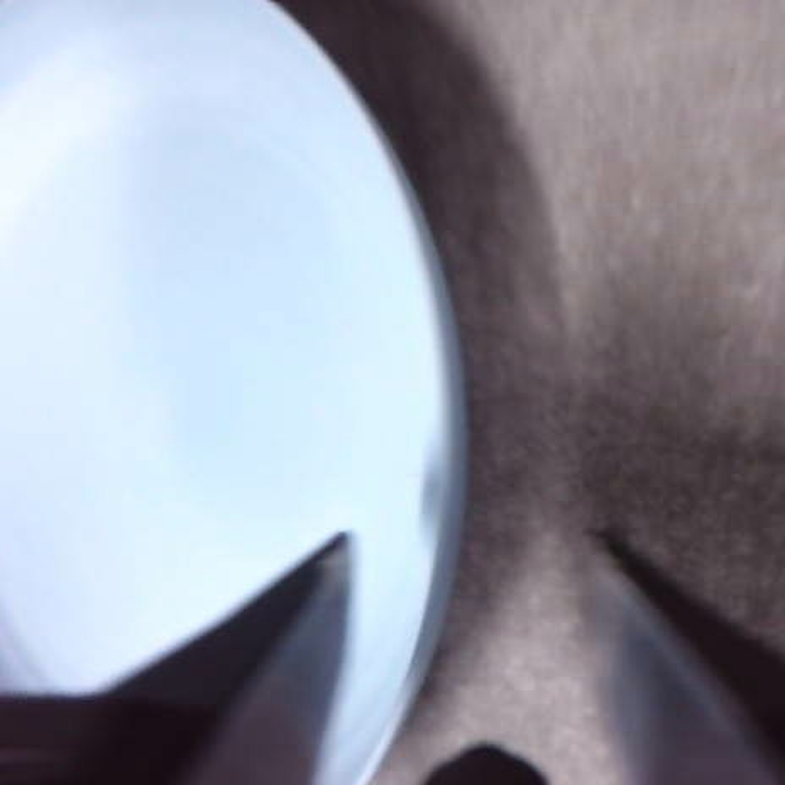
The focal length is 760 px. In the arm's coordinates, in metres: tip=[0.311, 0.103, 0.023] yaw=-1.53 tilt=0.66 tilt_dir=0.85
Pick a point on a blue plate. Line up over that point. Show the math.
Blue plate: pixel (175, 337)
Spot straight below the gripper: (522, 540)
Offset right in the picture ≈ -0.093 m
Offset up in the picture ≈ 0.046 m
Picture right, in the arm's axes = (cos(yaw), sin(yaw)) = (cos(-1.53), sin(-1.53)) = (0.041, -0.999)
Picture up, in the arm's axes = (-sin(yaw), cos(yaw)) = (0.999, 0.041)
Move = offset right · picture right + offset up · picture up = -0.093 · (0.041, -0.999) + 0.046 · (0.999, 0.041) = (0.042, 0.095) m
New position = tip + move = (0.311, 0.103) + (0.042, 0.095) = (0.353, 0.198) m
Length of the move = √(0.042² + 0.095²) = 0.104 m
Lined up to begin with (within 0.02 m)? 0.104 ≥ 0.02, so no
